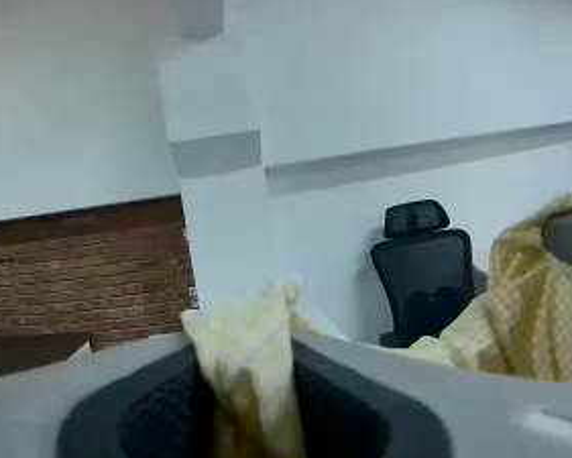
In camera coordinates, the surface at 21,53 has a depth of 1.21 meters.
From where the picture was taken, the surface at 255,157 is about 1.42 meters away.
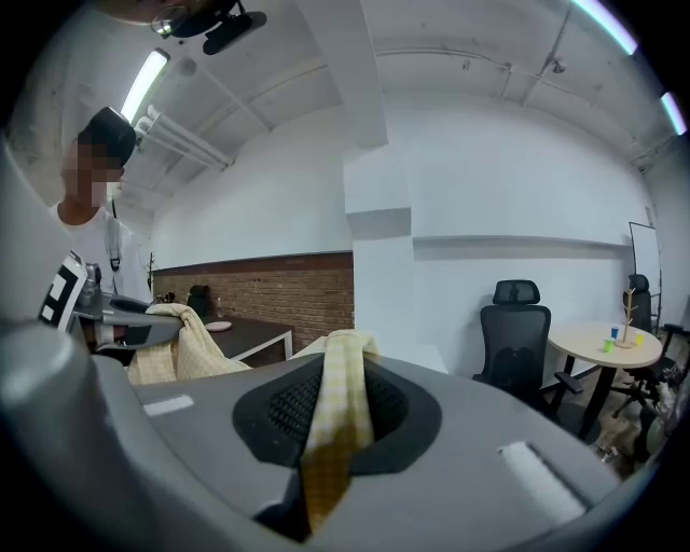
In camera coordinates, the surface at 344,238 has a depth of 1.24 meters.
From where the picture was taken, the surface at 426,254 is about 1.18 meters away.
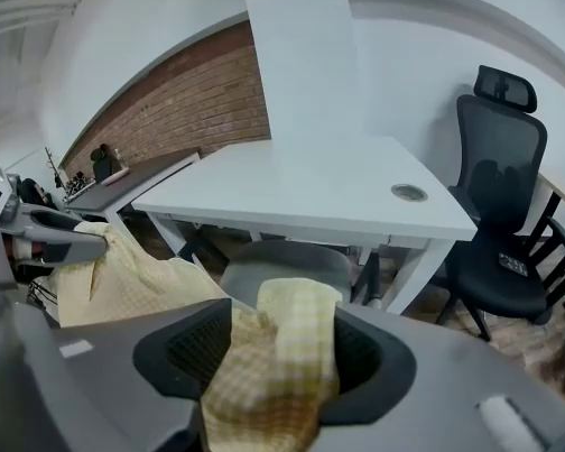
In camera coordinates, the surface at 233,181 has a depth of 0.41 meters.
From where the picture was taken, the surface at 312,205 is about 0.28 meters away.
